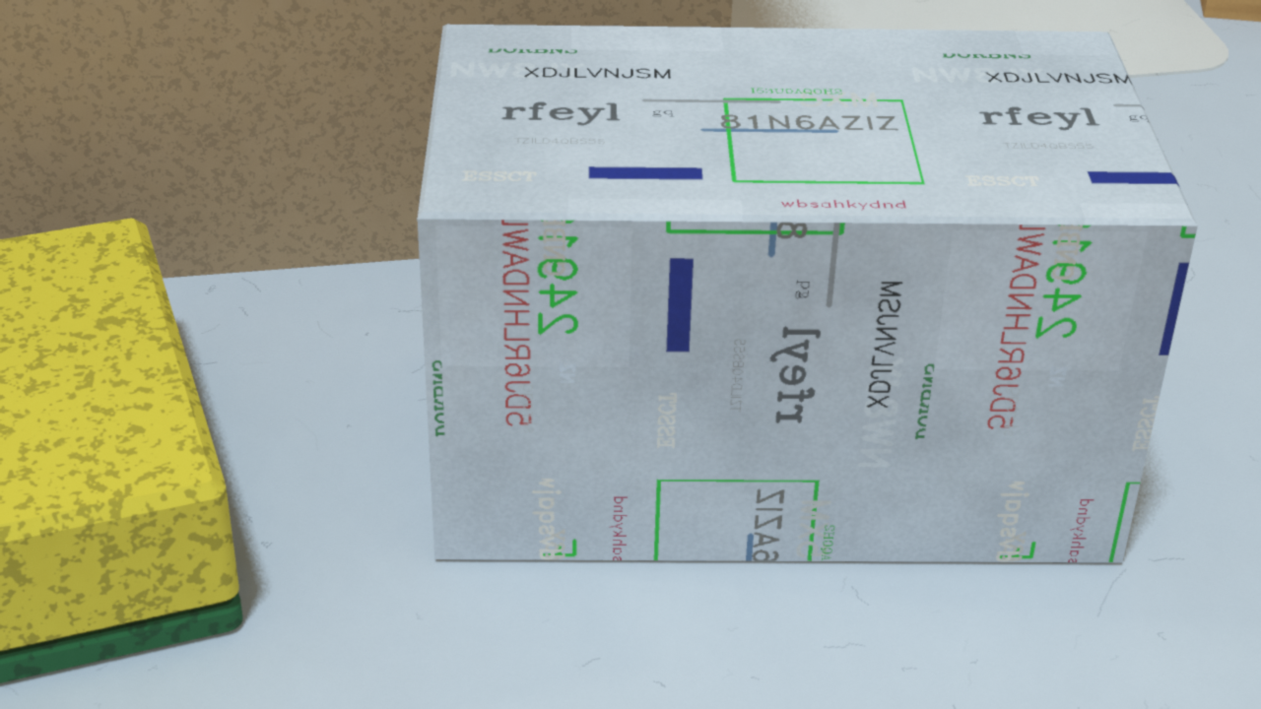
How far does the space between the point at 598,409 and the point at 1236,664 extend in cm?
11.4

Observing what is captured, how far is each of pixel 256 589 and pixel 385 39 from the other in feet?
0.381

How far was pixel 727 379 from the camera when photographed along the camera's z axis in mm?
323

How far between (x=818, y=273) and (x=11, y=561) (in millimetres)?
133

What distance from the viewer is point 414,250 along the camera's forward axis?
0.422 metres

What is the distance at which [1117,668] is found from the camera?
32.9 centimetres

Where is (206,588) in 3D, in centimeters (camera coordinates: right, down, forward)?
(-6.9, 3.8, 32.3)

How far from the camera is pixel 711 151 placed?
0.321 m

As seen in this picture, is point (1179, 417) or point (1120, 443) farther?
point (1179, 417)

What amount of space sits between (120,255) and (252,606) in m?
0.074

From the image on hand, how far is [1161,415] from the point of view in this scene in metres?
0.384

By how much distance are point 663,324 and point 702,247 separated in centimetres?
1.6

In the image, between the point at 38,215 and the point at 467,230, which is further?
the point at 38,215

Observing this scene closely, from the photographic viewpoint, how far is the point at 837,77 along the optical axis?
1.122 feet

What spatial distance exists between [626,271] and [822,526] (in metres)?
0.063

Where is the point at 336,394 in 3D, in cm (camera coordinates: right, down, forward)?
(-5.7, 0.8, 38.4)

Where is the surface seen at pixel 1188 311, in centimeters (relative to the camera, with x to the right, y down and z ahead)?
(11.6, -0.9, 41.3)

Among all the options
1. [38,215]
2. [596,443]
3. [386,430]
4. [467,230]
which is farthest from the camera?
[38,215]

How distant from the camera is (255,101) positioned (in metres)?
0.395

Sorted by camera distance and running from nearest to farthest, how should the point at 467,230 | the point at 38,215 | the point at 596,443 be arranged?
the point at 467,230, the point at 596,443, the point at 38,215

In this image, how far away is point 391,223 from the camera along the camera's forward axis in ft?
1.368

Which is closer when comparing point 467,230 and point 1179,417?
point 467,230

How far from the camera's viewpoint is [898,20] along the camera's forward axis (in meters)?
0.517
